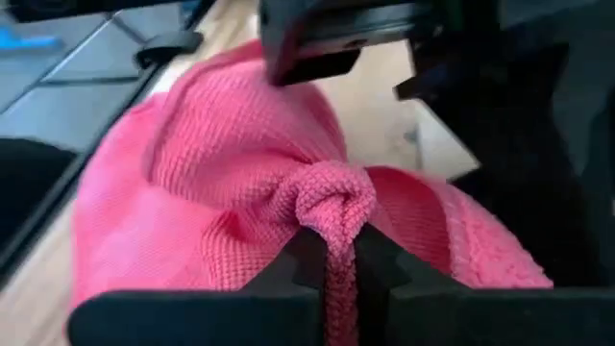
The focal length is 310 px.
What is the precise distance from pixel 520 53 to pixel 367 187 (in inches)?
2.29

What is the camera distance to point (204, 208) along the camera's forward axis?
111 mm

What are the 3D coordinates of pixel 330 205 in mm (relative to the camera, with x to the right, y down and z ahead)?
(6, 9, 85)

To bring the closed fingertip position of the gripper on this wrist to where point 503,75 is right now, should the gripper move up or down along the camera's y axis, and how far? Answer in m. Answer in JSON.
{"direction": "up", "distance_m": 0.048}

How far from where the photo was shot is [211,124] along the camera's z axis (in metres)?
0.110

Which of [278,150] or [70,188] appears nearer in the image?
[278,150]

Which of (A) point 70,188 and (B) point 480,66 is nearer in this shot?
(B) point 480,66

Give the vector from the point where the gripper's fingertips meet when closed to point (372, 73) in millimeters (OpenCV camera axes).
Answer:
(23, -71, 53)

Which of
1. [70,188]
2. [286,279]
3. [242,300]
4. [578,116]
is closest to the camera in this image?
[242,300]

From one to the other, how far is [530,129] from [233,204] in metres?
0.097

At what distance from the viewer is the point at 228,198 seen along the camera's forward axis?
0.107 metres

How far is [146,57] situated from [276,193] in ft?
0.657

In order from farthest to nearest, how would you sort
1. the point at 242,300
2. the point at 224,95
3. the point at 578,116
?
1. the point at 224,95
2. the point at 578,116
3. the point at 242,300

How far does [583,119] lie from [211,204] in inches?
4.51

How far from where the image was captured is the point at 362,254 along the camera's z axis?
7.5 cm

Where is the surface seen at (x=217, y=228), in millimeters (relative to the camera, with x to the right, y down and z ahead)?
(-30, 18, 102)

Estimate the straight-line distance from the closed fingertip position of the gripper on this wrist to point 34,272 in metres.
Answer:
0.130

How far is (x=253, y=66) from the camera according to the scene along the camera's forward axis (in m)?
0.121

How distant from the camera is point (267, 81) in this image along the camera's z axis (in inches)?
4.63

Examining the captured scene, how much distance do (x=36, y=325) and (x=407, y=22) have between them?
17.2 cm

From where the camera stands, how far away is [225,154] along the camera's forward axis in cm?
10.9

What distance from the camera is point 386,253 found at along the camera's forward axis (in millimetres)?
73

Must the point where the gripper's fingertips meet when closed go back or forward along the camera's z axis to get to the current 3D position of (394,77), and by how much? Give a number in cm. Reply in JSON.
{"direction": "forward", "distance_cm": 4.8}

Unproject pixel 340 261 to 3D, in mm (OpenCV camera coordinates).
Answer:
(8, 22, 77)

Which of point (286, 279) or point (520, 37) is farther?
point (520, 37)

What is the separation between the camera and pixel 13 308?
121mm
